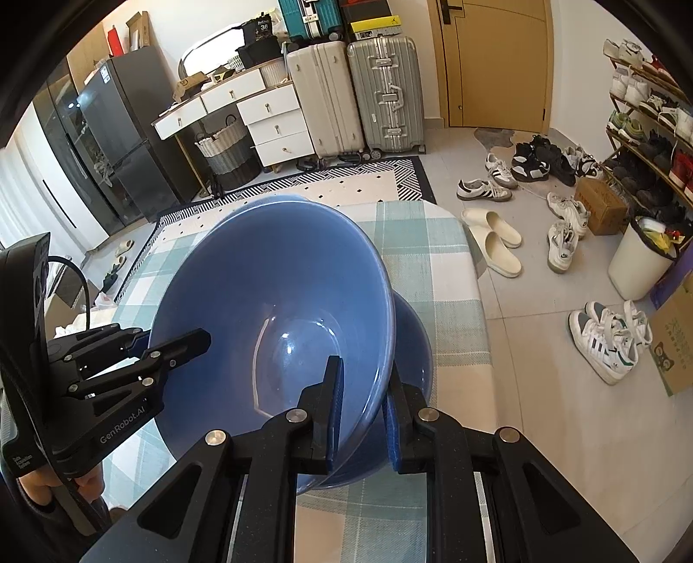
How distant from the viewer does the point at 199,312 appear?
6.76 inches

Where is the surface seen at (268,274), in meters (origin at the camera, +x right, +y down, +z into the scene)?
(-0.067, -0.019, 0.187)

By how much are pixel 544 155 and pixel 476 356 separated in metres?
1.63

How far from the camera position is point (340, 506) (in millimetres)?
201

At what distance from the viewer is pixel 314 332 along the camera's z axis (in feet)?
0.62

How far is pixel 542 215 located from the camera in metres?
1.02

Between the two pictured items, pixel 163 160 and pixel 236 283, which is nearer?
pixel 236 283

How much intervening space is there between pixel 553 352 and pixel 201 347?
903 millimetres

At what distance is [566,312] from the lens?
0.73 metres

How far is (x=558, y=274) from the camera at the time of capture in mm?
826

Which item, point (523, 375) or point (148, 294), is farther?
point (523, 375)

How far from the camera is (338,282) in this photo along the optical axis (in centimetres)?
16.7

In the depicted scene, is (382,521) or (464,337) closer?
(382,521)

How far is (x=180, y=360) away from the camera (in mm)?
141

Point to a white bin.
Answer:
(637,264)

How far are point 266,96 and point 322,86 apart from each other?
337mm

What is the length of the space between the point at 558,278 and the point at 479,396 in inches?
34.98

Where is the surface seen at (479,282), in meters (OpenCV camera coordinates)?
(0.427, -0.065, 0.880)
